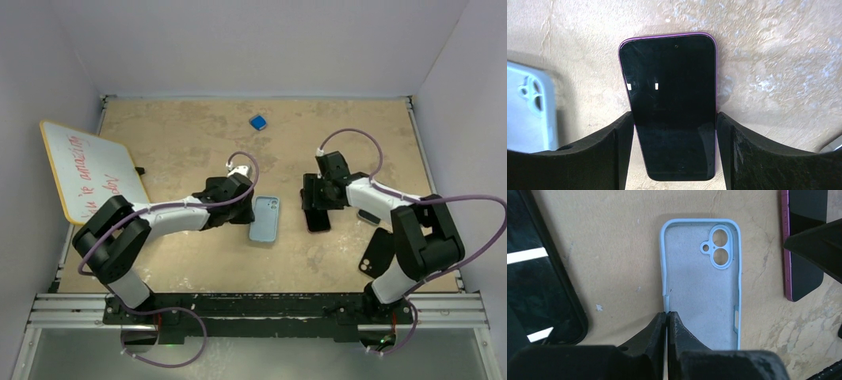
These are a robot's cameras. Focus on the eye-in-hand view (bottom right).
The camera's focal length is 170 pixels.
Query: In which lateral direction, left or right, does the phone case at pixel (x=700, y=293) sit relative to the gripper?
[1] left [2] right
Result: 2
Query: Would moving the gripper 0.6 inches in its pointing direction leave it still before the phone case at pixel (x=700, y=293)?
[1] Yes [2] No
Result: 1
